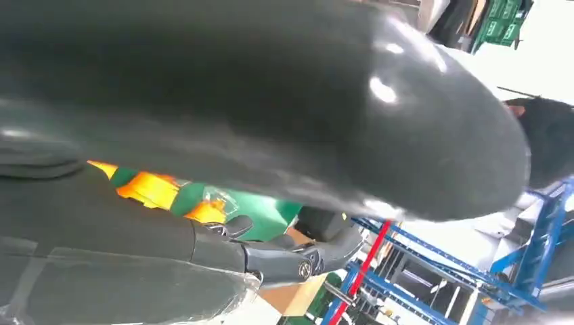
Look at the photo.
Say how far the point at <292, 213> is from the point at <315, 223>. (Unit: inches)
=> 3.0 inches
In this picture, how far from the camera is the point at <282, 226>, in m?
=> 0.812 meters
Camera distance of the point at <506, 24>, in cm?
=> 310.8 centimeters
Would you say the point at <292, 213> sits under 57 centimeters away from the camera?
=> no
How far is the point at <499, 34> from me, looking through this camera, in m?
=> 3.208 meters
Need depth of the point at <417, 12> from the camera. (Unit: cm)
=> 105.2 centimeters
